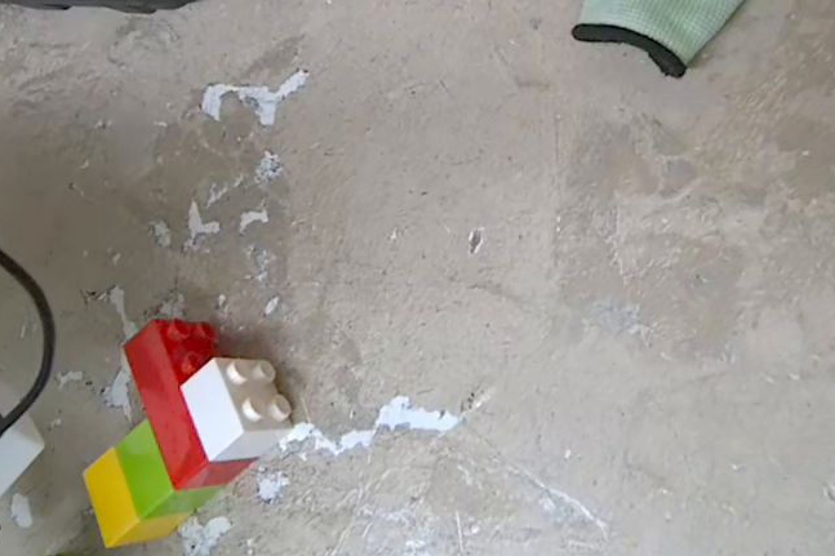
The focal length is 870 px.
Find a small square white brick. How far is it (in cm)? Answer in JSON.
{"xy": [230, 394], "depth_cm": 34.4}
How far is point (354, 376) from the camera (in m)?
0.36
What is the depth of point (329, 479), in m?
0.35
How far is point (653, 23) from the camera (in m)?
0.32
